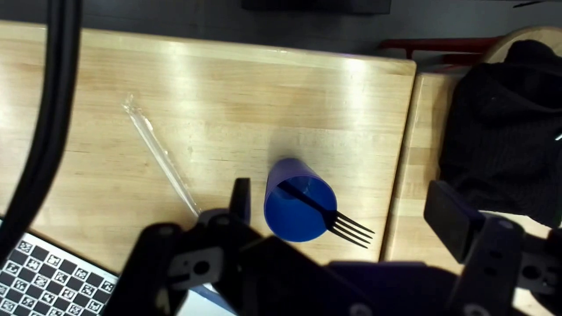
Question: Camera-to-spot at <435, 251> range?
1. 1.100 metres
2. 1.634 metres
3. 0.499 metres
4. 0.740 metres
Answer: 3.

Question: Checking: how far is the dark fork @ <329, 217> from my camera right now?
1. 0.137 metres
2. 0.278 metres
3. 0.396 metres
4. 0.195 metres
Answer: 3.

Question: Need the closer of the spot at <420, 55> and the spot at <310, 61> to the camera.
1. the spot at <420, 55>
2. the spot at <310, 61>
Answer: 2.

